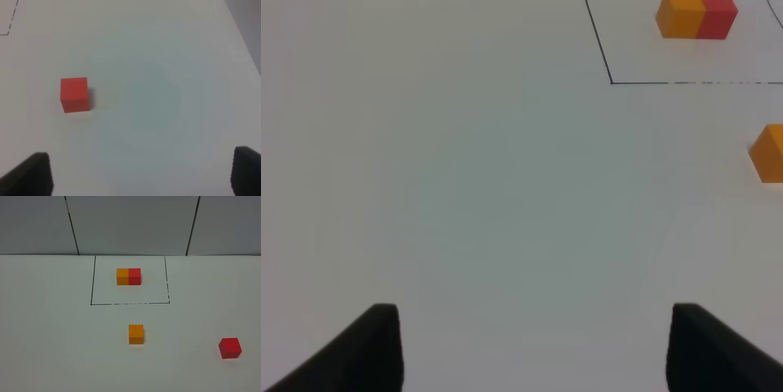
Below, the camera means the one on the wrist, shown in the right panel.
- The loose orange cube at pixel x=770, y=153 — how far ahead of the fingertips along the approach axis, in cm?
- About 25.8 cm, forward only.
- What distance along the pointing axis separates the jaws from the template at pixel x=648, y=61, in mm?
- 380 mm ahead.
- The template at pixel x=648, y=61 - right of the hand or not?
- Yes.
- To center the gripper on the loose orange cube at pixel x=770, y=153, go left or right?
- Right.
